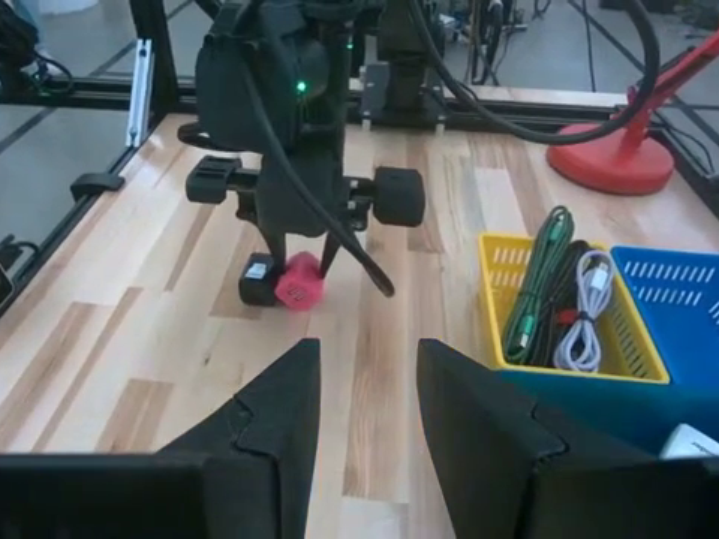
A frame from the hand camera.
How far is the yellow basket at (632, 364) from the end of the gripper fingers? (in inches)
12.9 inches.

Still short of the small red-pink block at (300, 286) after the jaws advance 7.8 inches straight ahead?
Yes.

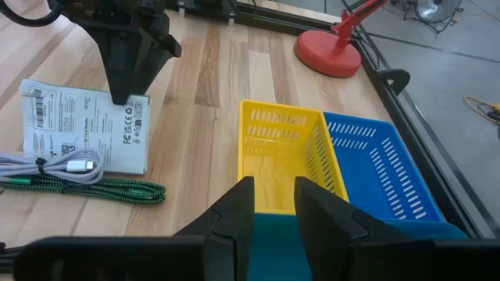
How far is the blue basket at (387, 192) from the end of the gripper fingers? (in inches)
11.6 inches.

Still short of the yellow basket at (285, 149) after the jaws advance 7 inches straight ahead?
Yes.

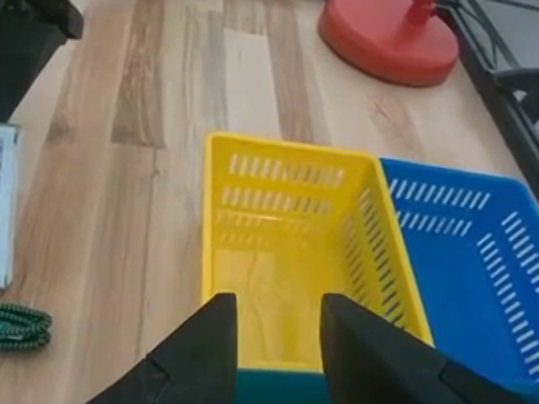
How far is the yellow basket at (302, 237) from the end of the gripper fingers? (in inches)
10.0 inches.

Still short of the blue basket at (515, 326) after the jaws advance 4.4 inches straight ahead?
Yes.

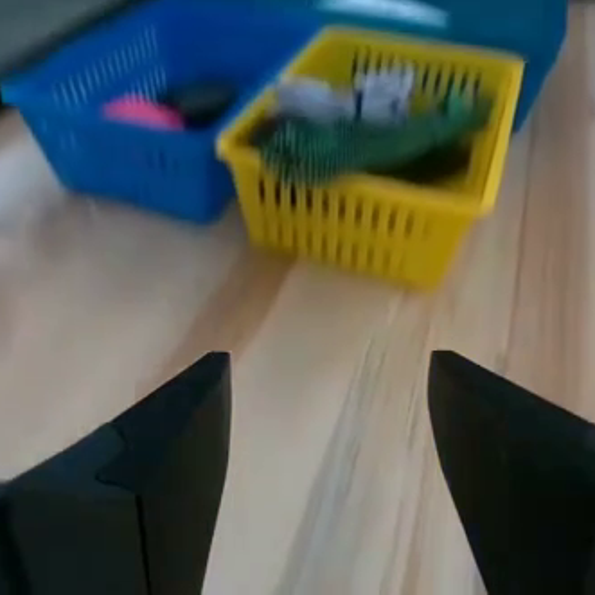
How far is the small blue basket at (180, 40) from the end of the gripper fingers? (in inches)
13.0 inches.

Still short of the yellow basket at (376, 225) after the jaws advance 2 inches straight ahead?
Yes.

